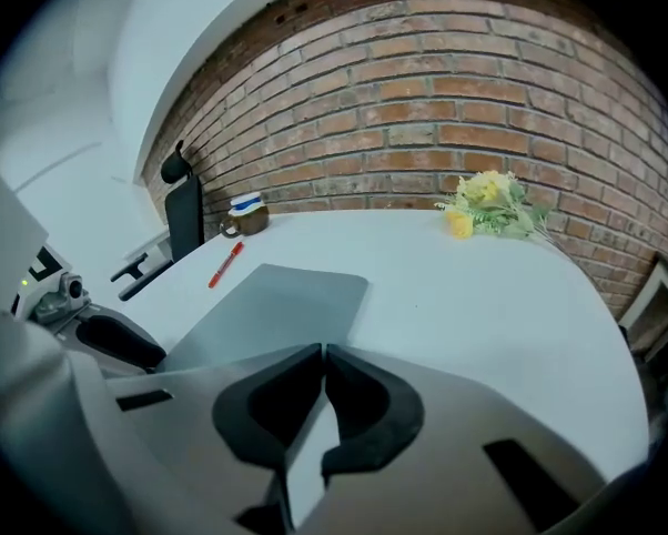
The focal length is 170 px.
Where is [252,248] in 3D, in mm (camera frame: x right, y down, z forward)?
(-163, -39, 313)

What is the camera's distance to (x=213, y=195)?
0.752 metres

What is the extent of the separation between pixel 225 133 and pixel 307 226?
62.0 centimetres

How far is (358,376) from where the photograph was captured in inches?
2.97

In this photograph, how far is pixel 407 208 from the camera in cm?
43.5

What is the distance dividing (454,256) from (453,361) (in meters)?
0.136

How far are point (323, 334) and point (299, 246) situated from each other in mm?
179

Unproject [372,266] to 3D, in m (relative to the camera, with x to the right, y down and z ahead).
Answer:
(0.046, -0.001, 0.201)

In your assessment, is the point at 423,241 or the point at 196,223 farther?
the point at 196,223

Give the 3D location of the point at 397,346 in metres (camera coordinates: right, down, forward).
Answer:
(0.048, 0.059, 0.116)

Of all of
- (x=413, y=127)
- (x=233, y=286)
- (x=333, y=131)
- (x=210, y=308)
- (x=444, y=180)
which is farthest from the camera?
(x=333, y=131)

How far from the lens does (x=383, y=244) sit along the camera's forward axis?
23.7cm

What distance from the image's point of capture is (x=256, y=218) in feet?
1.176

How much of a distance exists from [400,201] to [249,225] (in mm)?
398

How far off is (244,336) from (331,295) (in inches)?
3.66

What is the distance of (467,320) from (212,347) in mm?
233

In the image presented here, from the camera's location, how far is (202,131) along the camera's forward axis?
0.526 m

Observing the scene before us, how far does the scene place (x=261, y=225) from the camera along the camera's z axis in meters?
0.377

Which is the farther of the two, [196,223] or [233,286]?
[196,223]

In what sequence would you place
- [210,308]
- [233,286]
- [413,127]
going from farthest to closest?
[413,127] → [233,286] → [210,308]

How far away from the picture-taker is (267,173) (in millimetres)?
547

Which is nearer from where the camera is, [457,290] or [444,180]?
[457,290]

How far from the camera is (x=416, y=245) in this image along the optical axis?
0.724ft
